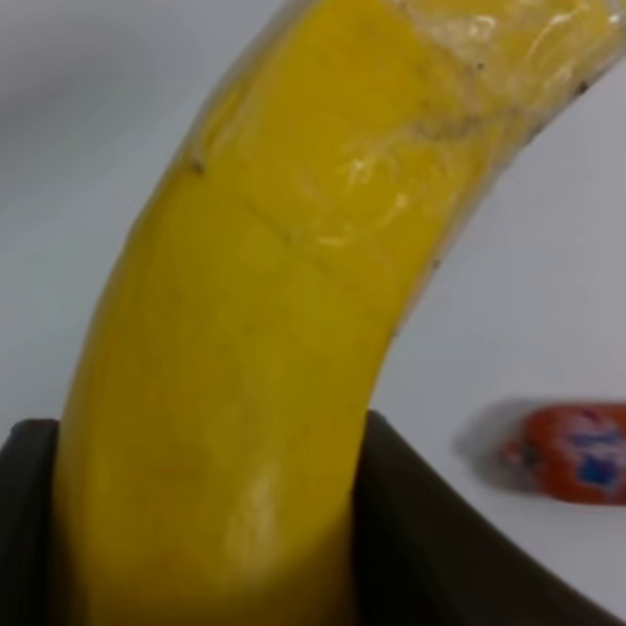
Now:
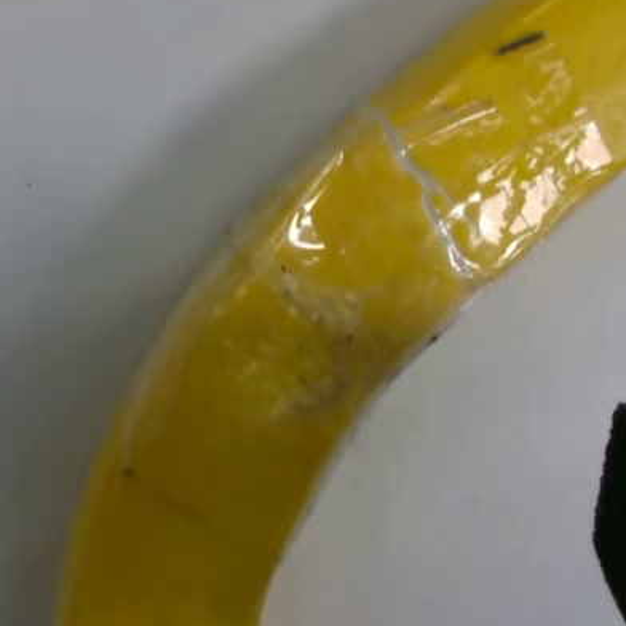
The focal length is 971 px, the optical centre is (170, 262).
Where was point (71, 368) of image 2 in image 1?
out of view
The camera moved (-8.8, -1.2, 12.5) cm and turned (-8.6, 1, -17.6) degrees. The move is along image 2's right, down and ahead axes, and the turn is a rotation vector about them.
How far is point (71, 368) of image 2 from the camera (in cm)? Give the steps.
Same point in image 1: out of view, so can't triangulate
Estimated depth ~ 15.4 cm
